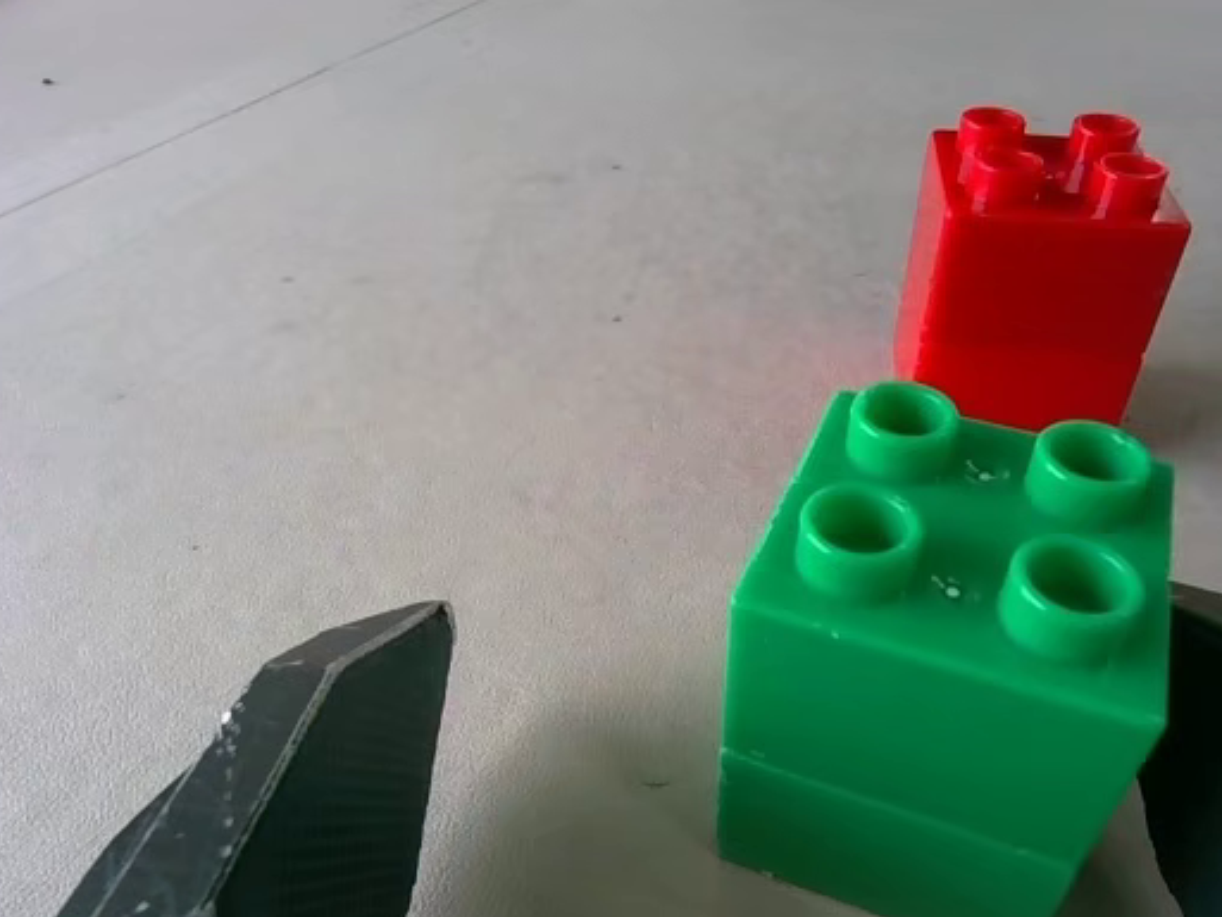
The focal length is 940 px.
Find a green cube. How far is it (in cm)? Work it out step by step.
Position in the image: (951, 606)
Edge pixels: (731, 622), (1169, 643)
Apparent size = sqrt((1169 - 731)^2 + (643 - 622)^2) = 439 px
Real size: about 3.2 cm
Depth = focal length * real size / apparent size = 940 * 3.2 / 439 = 6.9 cm
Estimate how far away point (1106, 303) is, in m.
0.121
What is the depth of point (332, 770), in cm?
7.1
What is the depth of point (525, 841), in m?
0.095
